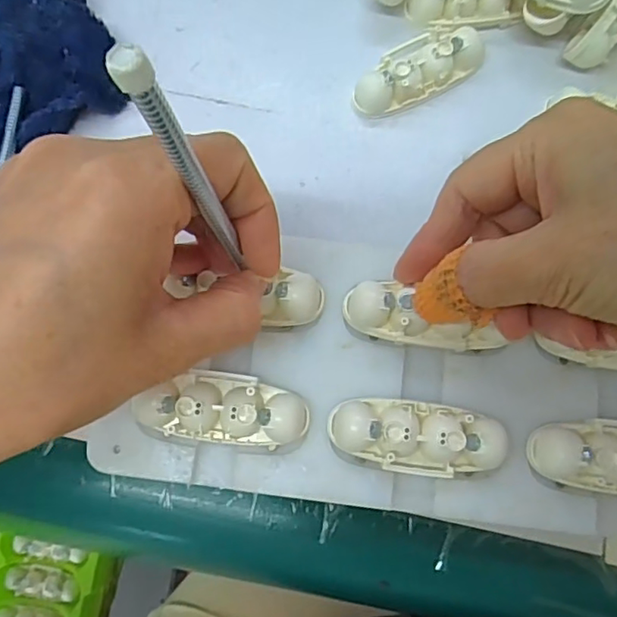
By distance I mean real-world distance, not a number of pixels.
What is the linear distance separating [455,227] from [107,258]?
0.389 feet

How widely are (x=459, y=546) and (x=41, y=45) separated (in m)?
0.275

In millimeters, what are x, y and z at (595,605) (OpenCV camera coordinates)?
(110, 114, 225)

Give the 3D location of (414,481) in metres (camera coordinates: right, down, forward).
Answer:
(0.039, 0.064, 0.216)

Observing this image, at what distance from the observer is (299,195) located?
259 millimetres

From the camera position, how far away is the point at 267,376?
224mm

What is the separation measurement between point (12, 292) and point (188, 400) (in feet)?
0.289

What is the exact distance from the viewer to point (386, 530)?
23.0 cm

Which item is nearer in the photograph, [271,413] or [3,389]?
[3,389]

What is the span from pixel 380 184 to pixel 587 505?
15.1 cm

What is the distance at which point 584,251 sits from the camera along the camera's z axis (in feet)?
0.493

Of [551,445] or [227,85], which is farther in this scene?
[227,85]

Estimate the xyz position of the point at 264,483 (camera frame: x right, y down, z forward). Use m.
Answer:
(-0.016, 0.064, 0.215)

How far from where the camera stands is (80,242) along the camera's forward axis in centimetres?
13.2

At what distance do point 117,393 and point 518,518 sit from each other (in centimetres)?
15.0

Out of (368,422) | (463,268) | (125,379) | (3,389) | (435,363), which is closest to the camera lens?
(3,389)

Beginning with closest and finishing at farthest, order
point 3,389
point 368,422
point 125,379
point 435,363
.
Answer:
point 3,389
point 125,379
point 368,422
point 435,363

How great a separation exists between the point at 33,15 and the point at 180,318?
18.1cm

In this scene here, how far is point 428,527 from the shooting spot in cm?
23.0

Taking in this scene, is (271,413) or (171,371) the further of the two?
(271,413)

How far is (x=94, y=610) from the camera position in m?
0.476

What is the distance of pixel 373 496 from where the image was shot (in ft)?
0.704

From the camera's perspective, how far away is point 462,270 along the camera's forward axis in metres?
0.179
